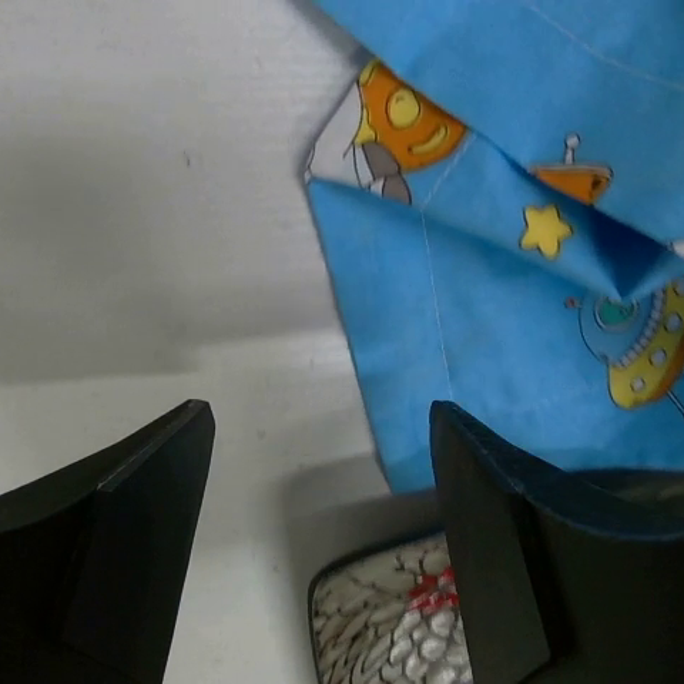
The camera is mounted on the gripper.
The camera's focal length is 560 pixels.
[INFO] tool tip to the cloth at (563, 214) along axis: 2.0 centimetres
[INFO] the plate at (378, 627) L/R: Right
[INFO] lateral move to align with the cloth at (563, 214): Right: 5.6 centimetres
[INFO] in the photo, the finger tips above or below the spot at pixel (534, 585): Above
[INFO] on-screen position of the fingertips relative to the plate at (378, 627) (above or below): Above
